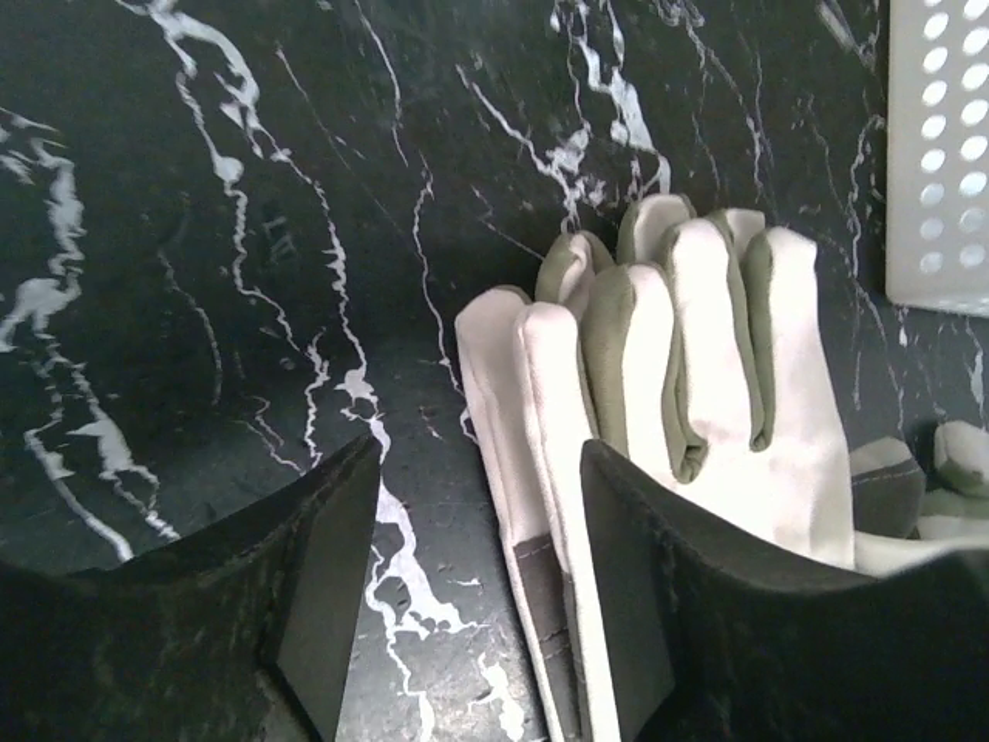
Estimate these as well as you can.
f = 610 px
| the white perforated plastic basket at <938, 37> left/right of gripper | right |
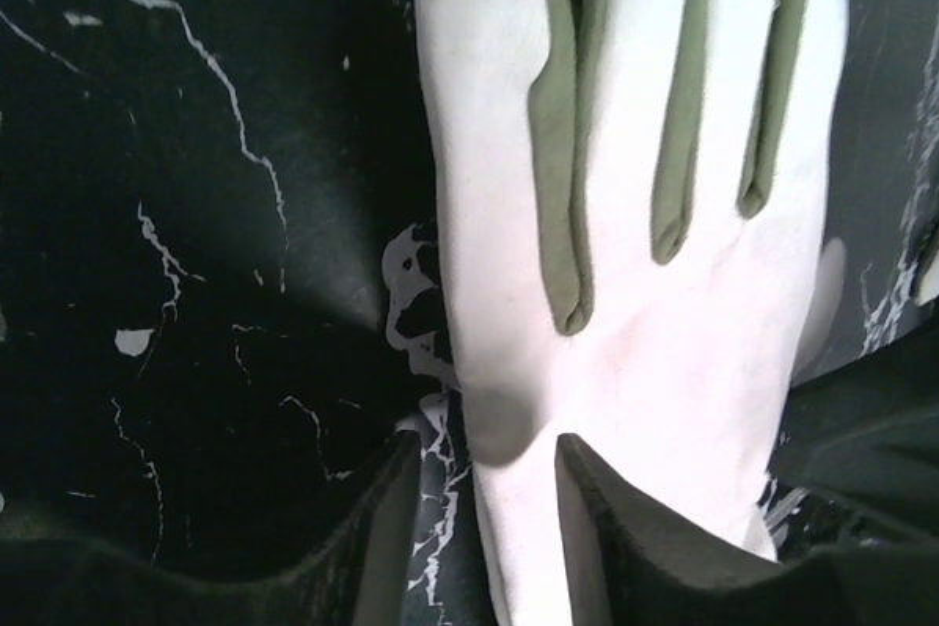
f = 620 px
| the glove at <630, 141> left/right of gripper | right |
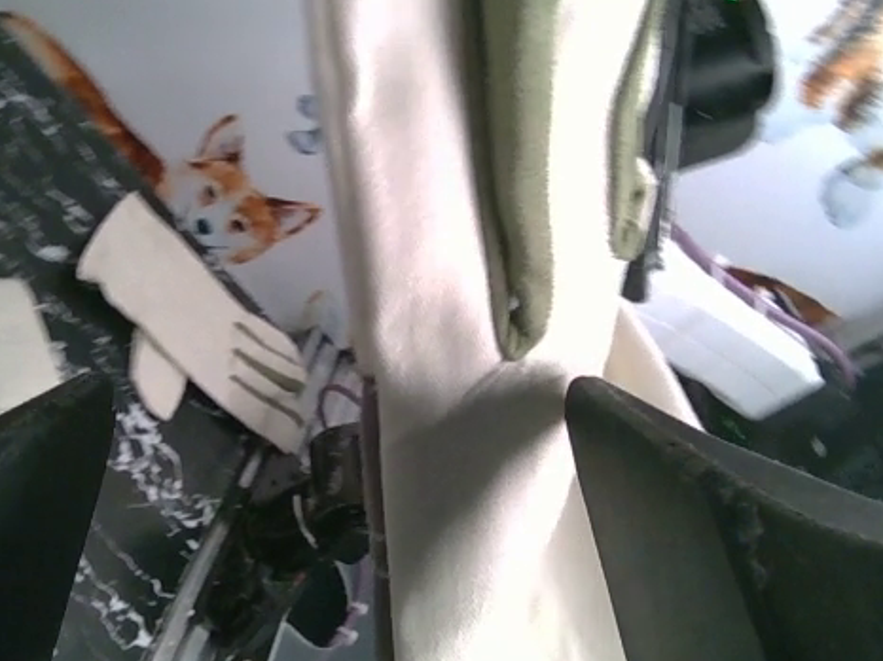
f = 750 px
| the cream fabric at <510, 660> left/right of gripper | right |
